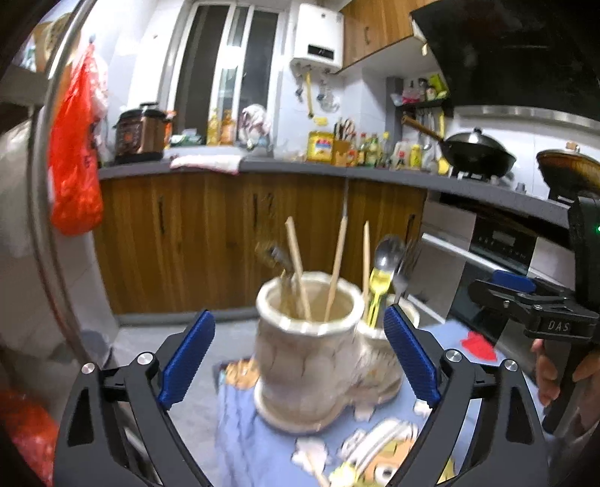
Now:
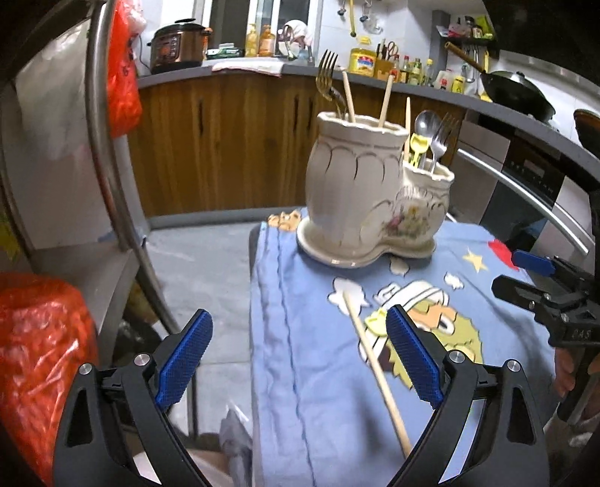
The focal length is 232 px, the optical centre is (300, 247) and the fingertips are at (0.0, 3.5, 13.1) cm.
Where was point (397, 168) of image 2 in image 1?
[351, 349]
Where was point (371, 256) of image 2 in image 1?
[332, 414]
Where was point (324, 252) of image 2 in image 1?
[284, 418]
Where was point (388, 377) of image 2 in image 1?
out of view
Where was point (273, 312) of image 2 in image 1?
[239, 479]
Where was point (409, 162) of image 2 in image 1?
[368, 308]
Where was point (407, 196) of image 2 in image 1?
[365, 365]
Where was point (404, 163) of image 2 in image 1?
[362, 327]
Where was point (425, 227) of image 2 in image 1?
[389, 377]
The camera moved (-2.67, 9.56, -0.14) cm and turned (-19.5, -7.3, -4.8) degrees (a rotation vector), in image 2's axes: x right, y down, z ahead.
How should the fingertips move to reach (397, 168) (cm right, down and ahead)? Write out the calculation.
Match in image 1: (351, 349)
Lens distortion: too large to triangulate
Depth ~ 18.0 cm
Right of the camera ~ 8.4 cm
Down from the camera ~ -6.9 cm
Offset = (right, down, depth) - fingertips = (8.4, -6.9, 18.0) - (0.0, 3.5, 13.1) = (8.4, -10.4, 4.9) cm
Would the fingertips close on that exact spot? no
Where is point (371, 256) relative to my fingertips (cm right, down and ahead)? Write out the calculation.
Match in image 1: (332, 414)
Lens distortion: too large to triangulate
Depth ~ 23.7 cm
Right of the camera = (x - centre x) * depth / focal length = (371 - 300) * 23.7 / 232 = 7.3 cm
Down from the camera = (y - centre y) * depth / focal length = (256 - 247) * 23.7 / 232 = 0.9 cm
Offset = (right, down, depth) - fingertips = (7.3, 0.9, 23.7) - (0.0, 3.5, 13.1) = (7.3, -2.6, 10.6) cm
Would the fingertips close on that exact spot? no
